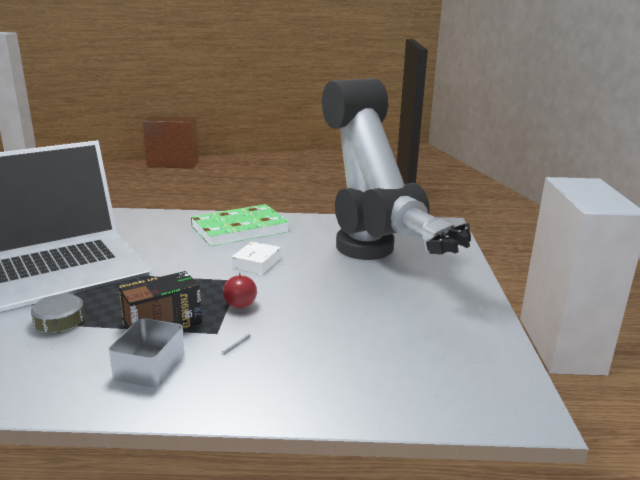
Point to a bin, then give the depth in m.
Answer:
(147, 344), 1.006 m

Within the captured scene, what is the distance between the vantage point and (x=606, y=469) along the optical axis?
1688 mm

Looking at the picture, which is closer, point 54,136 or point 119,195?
point 119,195

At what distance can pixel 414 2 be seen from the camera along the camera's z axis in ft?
14.906

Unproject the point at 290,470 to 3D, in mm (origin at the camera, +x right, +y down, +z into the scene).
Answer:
(-81, 635, 1657)

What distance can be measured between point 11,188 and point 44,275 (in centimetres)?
22.6

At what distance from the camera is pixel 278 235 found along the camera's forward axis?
1.451 m

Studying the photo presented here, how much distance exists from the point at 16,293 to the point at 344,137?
0.728 meters

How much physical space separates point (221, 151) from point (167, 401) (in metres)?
3.829

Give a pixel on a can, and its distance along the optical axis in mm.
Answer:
(57,313), 1027 mm

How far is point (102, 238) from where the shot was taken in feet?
4.523

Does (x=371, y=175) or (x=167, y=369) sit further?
(x=371, y=175)

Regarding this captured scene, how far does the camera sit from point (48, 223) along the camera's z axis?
4.361 feet

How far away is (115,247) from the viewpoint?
1335mm

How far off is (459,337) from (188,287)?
0.479 m

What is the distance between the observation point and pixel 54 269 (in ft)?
4.026

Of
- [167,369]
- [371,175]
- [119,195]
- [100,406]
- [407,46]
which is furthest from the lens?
[119,195]

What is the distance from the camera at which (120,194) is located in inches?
145.54

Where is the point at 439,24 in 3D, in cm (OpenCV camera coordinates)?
(92.8, -167.3, 466.8)
